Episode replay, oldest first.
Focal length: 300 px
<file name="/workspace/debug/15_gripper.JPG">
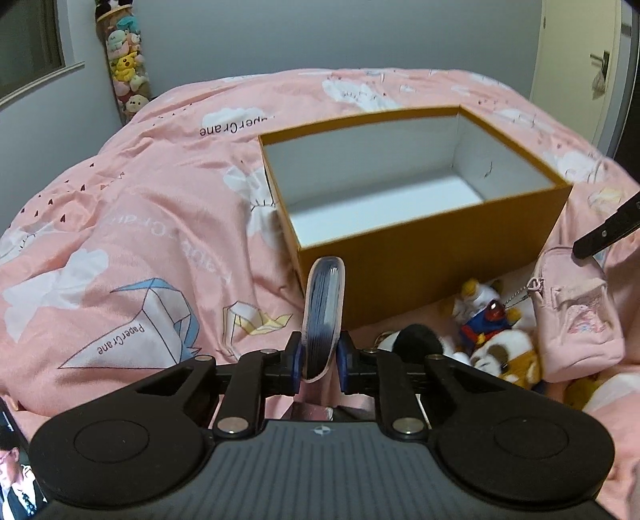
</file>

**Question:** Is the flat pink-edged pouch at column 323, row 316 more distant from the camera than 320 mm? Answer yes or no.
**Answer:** No.

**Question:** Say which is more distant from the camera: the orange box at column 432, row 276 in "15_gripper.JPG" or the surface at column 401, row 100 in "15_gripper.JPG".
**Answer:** The surface at column 401, row 100 in "15_gripper.JPG".

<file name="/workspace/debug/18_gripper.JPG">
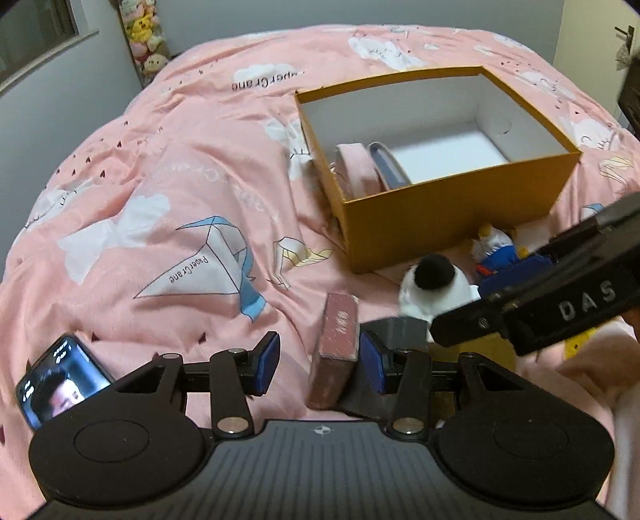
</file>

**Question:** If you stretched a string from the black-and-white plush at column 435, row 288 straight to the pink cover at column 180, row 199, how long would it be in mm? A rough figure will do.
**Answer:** Around 244 mm.

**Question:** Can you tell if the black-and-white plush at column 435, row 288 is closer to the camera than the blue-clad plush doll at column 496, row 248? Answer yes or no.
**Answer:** Yes.

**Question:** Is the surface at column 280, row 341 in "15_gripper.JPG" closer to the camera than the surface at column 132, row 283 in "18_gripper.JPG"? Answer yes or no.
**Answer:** No.

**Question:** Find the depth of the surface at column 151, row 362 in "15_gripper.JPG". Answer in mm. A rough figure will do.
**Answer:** Around 185 mm.

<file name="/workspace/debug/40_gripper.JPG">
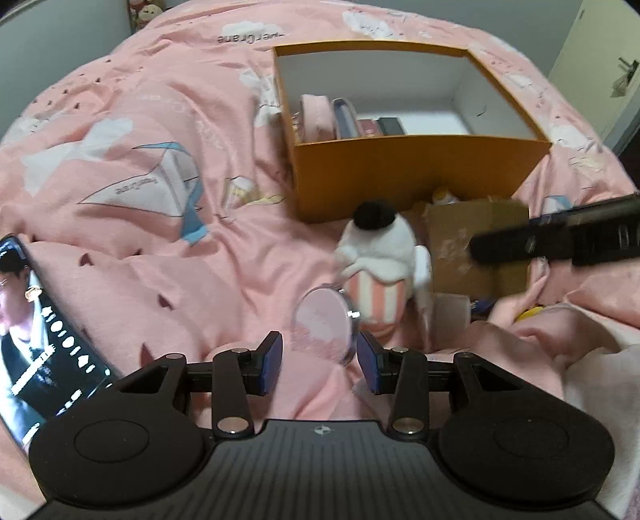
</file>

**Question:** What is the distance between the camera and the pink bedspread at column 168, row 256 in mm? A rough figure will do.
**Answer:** Around 204 mm.

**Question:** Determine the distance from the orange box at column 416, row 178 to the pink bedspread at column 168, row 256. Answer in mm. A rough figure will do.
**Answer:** Around 240 mm.

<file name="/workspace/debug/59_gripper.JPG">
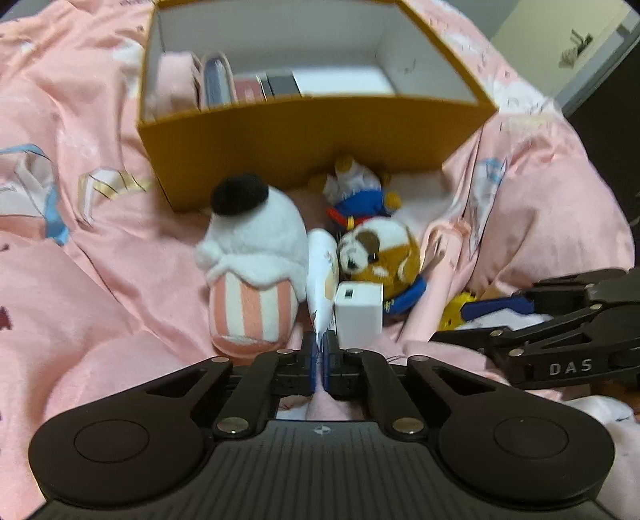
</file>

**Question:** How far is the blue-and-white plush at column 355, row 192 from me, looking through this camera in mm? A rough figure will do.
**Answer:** Around 240 mm.

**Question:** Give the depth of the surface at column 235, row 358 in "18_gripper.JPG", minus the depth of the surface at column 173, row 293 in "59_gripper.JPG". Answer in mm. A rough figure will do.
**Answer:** -95 mm.

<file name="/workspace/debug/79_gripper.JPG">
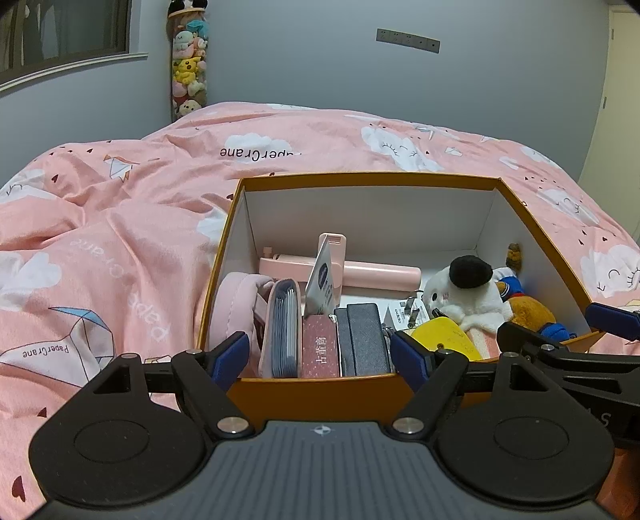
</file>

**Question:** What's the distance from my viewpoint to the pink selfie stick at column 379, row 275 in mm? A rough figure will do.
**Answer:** Around 320 mm.

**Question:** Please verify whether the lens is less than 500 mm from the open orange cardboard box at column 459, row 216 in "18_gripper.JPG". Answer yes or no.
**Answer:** Yes.

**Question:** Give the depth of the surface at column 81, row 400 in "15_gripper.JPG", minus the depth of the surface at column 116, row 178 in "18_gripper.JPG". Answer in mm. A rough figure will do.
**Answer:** -285 mm.

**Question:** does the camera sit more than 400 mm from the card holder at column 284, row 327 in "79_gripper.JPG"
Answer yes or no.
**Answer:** No.

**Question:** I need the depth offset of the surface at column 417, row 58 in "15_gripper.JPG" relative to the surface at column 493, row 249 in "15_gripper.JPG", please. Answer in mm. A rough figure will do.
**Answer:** Around 1439 mm.

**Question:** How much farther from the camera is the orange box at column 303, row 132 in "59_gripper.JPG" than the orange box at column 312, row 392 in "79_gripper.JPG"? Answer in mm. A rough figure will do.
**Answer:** 49 mm.

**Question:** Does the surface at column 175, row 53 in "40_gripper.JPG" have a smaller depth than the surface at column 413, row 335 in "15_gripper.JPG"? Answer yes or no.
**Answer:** No.

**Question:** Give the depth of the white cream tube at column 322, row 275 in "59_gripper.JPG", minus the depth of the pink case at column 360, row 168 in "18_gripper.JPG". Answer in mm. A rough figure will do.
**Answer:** -40 mm.

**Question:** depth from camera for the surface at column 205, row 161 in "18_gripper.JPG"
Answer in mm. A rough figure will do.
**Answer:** Around 321 mm.

